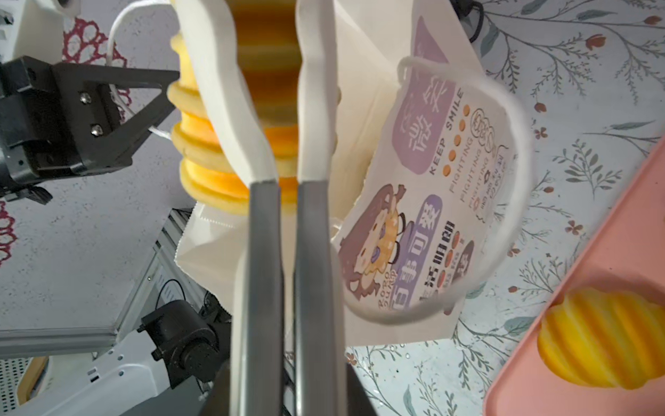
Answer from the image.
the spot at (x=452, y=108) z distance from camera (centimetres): 27.0
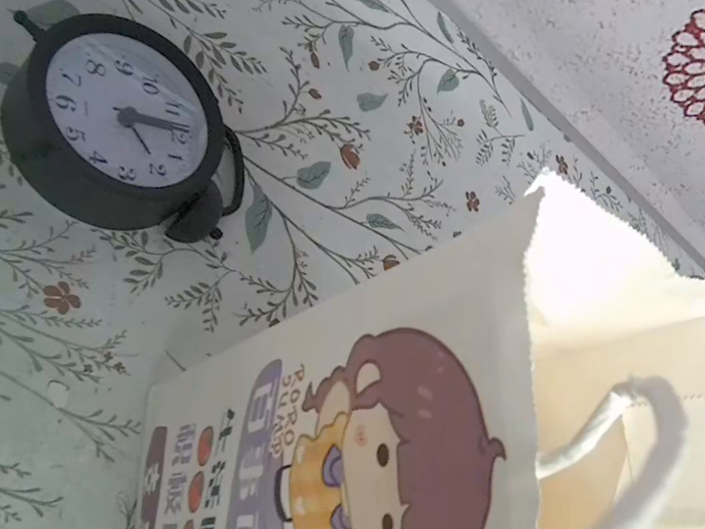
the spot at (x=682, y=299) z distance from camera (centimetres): 20.2
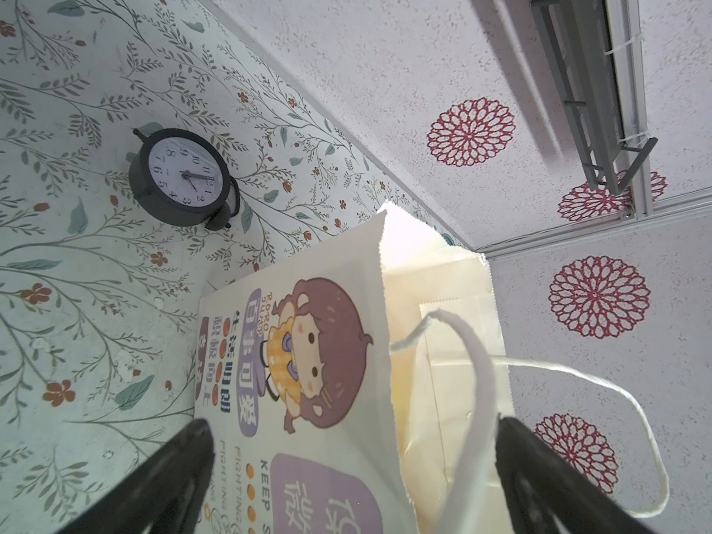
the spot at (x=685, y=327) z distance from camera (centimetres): 64.5
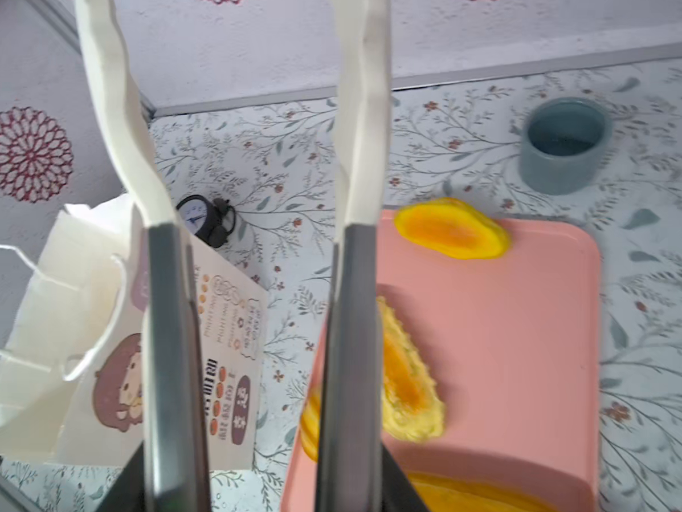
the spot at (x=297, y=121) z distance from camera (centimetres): 66.1
